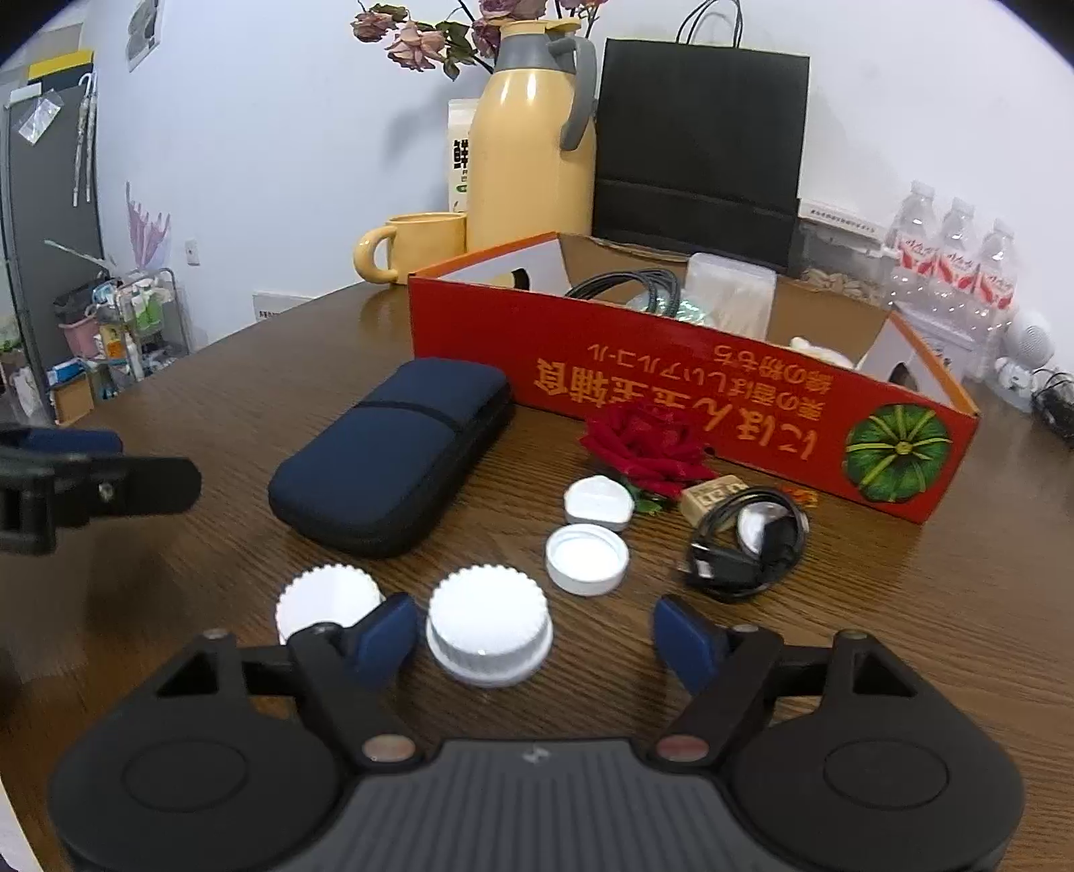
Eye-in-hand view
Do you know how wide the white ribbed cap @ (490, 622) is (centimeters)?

3.9

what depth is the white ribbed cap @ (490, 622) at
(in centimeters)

14.6

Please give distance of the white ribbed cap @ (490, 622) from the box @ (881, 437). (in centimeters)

20.1

